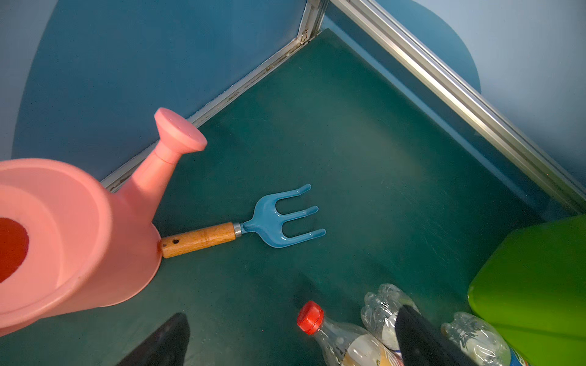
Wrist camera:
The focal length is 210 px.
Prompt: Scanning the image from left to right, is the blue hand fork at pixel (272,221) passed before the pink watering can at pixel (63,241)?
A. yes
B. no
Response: B. no

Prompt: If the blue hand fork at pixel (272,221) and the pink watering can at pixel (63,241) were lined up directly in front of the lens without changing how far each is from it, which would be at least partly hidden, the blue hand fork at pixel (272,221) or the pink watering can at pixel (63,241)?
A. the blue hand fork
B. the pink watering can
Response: A. the blue hand fork

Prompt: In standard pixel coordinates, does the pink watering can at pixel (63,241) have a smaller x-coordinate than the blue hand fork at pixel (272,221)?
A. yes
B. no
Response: A. yes

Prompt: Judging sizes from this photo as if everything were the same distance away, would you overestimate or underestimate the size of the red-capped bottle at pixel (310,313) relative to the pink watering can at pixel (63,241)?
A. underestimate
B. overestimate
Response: A. underestimate

